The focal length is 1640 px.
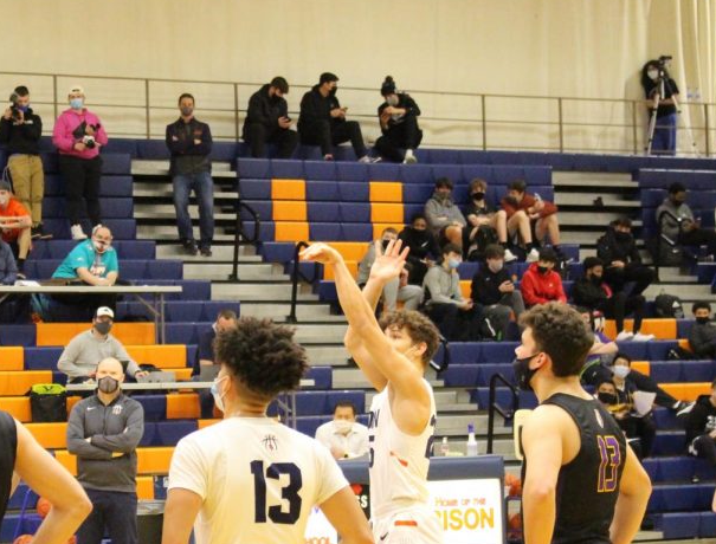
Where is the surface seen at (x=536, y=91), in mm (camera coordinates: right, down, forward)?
(2887, -2917, 26653)

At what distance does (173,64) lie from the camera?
78.0 feet

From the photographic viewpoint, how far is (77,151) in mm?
19885

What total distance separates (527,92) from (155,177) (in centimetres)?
739

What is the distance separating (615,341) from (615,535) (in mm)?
15027

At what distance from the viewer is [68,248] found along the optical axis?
19.4m

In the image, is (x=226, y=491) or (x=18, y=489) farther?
(x=18, y=489)

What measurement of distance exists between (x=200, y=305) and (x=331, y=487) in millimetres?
14203

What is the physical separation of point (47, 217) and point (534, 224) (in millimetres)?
6702

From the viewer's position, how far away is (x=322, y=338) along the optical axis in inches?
782

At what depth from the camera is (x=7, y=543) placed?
48.0 feet

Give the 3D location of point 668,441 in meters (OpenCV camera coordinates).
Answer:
(3.65, 2.00, 19.35)

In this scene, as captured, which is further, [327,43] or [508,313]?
[327,43]

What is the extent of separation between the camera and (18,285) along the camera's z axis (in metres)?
17.4

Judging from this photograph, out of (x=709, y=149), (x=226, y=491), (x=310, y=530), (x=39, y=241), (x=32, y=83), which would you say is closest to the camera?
(x=226, y=491)

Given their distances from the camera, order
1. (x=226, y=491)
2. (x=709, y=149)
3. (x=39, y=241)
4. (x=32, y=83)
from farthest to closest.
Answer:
(x=709, y=149) > (x=32, y=83) > (x=39, y=241) > (x=226, y=491)

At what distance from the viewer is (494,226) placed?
859 inches

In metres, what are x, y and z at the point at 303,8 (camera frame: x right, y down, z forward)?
(-0.83, -3.99, 24.89)

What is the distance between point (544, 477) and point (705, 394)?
14.8 meters

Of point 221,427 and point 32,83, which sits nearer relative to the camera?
point 221,427

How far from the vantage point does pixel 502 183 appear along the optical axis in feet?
77.0

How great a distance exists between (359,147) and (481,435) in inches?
240

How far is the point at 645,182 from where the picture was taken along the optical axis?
81.9 feet
